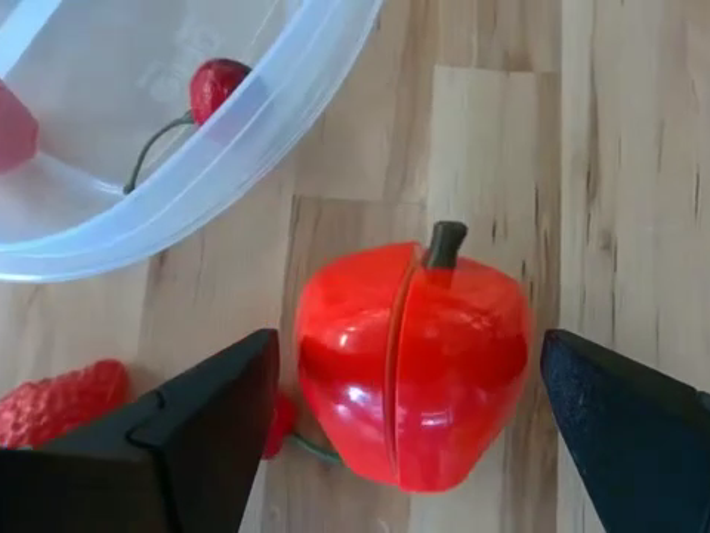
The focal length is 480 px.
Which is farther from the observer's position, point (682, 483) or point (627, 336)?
point (627, 336)

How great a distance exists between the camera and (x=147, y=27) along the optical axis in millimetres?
168

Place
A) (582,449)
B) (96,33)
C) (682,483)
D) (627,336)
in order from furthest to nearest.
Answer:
(96,33) > (627,336) > (582,449) > (682,483)

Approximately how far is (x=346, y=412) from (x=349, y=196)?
0.242 ft

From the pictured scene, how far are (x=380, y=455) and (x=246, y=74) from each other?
112mm

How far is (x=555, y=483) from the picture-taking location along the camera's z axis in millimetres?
139

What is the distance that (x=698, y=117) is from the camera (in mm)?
156

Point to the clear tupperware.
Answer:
(221, 163)

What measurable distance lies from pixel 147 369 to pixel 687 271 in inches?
6.81

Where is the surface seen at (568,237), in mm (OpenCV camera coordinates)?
(69, -9, 151)

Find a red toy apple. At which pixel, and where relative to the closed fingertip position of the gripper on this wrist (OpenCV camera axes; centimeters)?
(410, 363), offset (-0.4, 0.0, -0.8)

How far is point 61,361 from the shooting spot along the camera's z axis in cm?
15.1

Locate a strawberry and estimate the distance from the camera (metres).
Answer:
(56, 403), 0.126 metres

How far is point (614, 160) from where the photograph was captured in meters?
0.155

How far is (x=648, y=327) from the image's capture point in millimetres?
145

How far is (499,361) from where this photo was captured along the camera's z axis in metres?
0.103

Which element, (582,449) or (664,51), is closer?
(582,449)

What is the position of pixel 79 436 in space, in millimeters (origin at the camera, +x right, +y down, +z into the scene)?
(-35, 22, 62)

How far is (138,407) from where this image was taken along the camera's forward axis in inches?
2.74

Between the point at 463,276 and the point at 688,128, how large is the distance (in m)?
0.109
